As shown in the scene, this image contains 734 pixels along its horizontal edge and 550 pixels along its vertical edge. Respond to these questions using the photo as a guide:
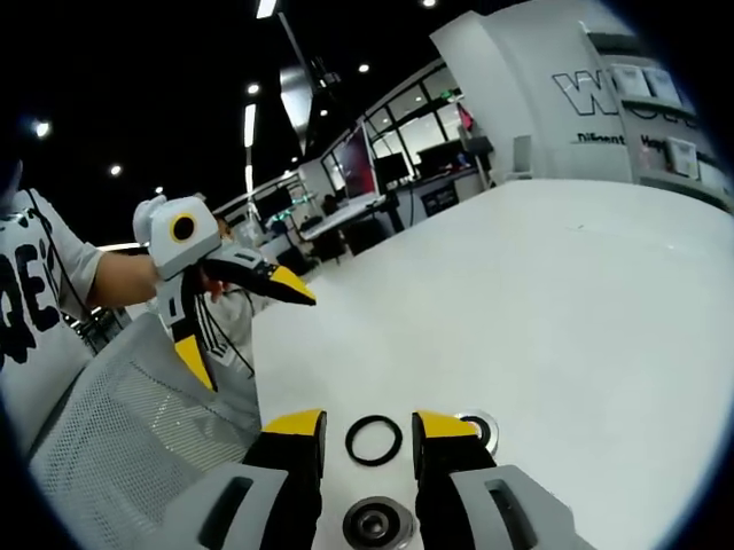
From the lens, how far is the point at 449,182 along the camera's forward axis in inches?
77.28

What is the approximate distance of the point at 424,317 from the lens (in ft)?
0.961

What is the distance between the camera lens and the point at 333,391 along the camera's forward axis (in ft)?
0.780

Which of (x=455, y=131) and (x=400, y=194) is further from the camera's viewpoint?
(x=455, y=131)

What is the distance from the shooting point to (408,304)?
336 mm

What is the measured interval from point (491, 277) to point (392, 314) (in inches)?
5.89

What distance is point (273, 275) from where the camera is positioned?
8.53 inches

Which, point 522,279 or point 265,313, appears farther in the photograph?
point 265,313

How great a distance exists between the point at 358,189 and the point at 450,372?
28.38 inches

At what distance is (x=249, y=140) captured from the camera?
258.4 centimetres

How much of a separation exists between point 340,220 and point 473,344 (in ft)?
1.733

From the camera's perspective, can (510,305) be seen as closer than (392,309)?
Yes

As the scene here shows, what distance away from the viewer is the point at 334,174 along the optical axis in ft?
15.100

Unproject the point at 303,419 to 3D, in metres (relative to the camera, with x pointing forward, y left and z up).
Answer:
(0.095, 0.030, -0.058)

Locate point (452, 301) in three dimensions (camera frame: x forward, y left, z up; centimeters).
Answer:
(30.0, -10.7, -1.4)

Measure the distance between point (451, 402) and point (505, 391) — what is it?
4.5cm

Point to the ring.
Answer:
(350, 441)

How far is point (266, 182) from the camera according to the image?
4.348m
